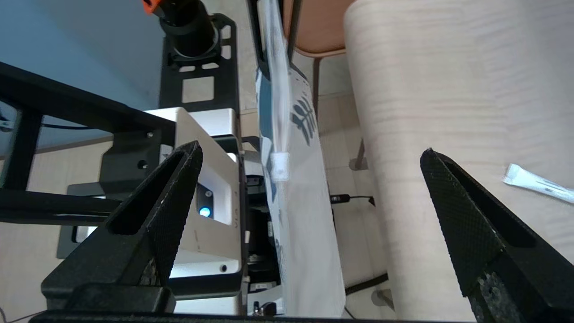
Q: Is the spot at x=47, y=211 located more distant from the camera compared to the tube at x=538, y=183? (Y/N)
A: N
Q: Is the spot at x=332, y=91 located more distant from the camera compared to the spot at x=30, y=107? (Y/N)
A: Y
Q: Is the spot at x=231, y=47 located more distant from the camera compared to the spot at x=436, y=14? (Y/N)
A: Y
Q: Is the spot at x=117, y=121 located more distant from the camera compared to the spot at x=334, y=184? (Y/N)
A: N
